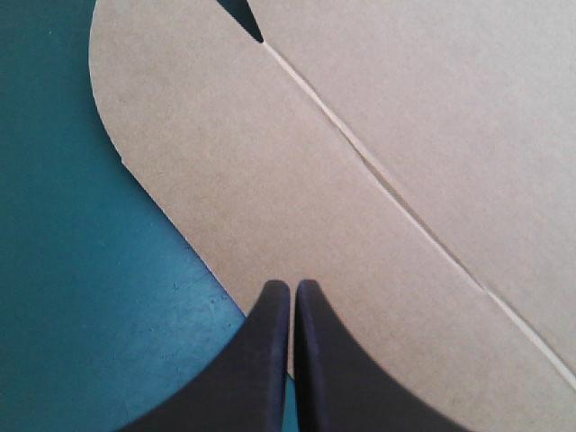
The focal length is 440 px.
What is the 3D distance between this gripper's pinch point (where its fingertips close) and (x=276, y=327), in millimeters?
31

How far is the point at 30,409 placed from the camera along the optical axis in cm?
20.9

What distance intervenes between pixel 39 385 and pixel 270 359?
0.184 metres

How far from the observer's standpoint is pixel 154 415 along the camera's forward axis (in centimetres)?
6.3

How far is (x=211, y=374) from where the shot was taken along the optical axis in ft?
0.248

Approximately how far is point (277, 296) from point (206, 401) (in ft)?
0.136

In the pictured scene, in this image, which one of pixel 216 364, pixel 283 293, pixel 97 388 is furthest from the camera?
pixel 97 388

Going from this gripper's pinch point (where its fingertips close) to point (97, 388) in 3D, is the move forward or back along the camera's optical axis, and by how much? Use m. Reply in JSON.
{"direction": "forward", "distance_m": 0.091}

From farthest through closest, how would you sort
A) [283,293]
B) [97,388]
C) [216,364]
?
1. [97,388]
2. [283,293]
3. [216,364]

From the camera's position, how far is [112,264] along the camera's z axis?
0.752 feet

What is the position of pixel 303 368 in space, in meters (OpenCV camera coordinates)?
(0.003, 0.035, 0.089)

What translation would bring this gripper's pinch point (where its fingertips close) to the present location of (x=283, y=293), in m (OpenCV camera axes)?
(-0.002, -0.008, -0.014)

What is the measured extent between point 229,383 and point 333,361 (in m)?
0.019

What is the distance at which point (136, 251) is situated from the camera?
0.232 metres

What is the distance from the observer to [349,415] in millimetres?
63

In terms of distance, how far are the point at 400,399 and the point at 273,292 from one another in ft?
0.152

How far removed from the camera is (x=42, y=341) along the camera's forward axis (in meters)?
0.217

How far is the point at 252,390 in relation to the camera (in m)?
0.070

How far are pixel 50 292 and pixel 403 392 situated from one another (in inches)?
8.06

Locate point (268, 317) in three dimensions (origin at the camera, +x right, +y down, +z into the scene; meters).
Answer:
(-0.004, 0.026, 0.096)

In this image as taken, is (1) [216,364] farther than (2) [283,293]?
No

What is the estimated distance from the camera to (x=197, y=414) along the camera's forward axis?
63mm

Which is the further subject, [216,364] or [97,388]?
[97,388]

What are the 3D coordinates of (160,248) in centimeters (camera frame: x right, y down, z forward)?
(-6.6, 2.8, 23.3)
